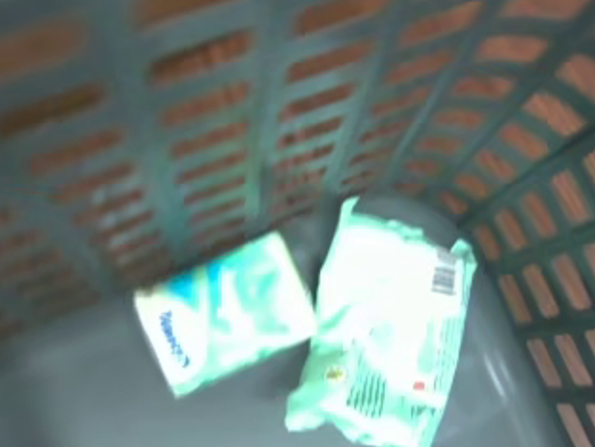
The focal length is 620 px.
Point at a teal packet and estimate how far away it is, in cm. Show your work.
Pixel: (395, 283)
Edge pixels: (356, 441), (413, 227)
Apparent size = √((413 - 356)² + (441 - 227)²) = 221 px
Physical size ≈ 11.3 cm
Distance from the camera = focal length × physical size / apparent size = 620 × 11.3 / 221 = 31.7 cm
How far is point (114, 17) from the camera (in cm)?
11.6
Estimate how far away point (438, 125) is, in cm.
24.9
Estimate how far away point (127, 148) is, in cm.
16.8
